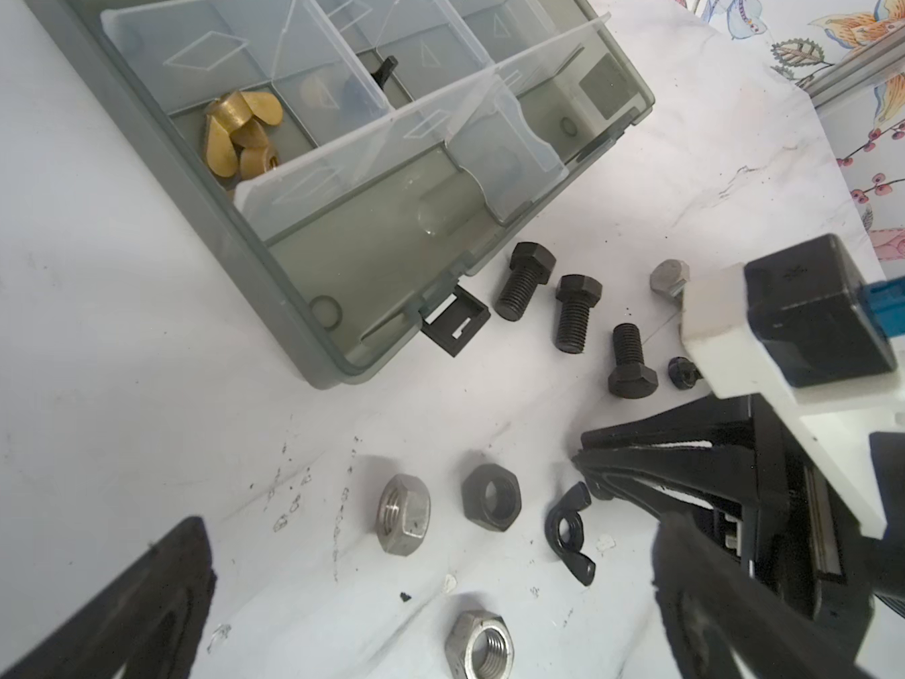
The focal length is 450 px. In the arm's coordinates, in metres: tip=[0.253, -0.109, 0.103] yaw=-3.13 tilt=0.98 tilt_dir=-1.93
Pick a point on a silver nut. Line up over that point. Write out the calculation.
Silver nut: pixel (404, 516)
Where the gripper would land: (309, 527)
Gap right in the picture: about 0.028 m
Gap up in the picture: about 0.004 m
Picture right, in the arm's axes = (cos(yaw), sin(yaw)) = (cos(-3.13), sin(-3.13)) = (-1.000, -0.012)
Picture up, in the arm's axes = (-sin(yaw), cos(yaw)) = (0.012, -1.000)
Move = gap right * picture right + gap up * picture up = 0.028 * (-1.000, -0.012) + 0.004 * (0.012, -1.000) = (-0.028, -0.004) m
Goal = tip + move = (0.253, -0.109) + (-0.028, -0.004) = (0.225, -0.113) m
Distance to move = sqrt((-0.028)^2 + (-0.004)^2) = 0.028 m
Already lined up (within 0.02 m)? 0.028 >= 0.02, so no
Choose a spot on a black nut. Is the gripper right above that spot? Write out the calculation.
Black nut: pixel (490, 496)
Where the gripper would land: (309, 527)
Gap right in the picture: about 0.076 m
Gap up in the picture: about 0.009 m
Picture right, in the arm's axes = (cos(yaw), sin(yaw)) = (cos(-3.13), sin(-3.13)) = (-1.000, -0.012)
Picture up, in the arm's axes = (-sin(yaw), cos(yaw)) = (0.012, -1.000)
Move = gap right * picture right + gap up * picture up = 0.076 * (-1.000, -0.012) + 0.009 * (0.012, -1.000) = (-0.076, -0.010) m
Goal = tip + move = (0.253, -0.109) + (-0.076, -0.010) = (0.177, -0.119) m
Distance to move = sqrt((-0.076)^2 + (-0.010)^2) = 0.077 m
Lined up (within 0.02 m)? 0.077 >= 0.02, so no
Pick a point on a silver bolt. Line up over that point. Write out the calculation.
Silver bolt: pixel (669, 278)
Where the gripper would land: (309, 527)
Gap right in the picture: about 0.237 m
Gap up in the picture: about 0.141 m
Picture right, in the arm's axes = (cos(yaw), sin(yaw)) = (cos(-3.13), sin(-3.13)) = (-1.000, -0.012)
Picture up, in the arm's axes = (-sin(yaw), cos(yaw)) = (0.012, -1.000)
Move = gap right * picture right + gap up * picture up = 0.237 * (-1.000, -0.012) + 0.141 * (0.012, -1.000) = (-0.235, -0.144) m
Goal = tip + move = (0.253, -0.109) + (-0.235, -0.144) = (0.018, -0.253) m
Distance to move = sqrt((-0.235)^2 + (-0.144)^2) = 0.276 m
Already lined up (within 0.02 m)? 0.276 >= 0.02, so no
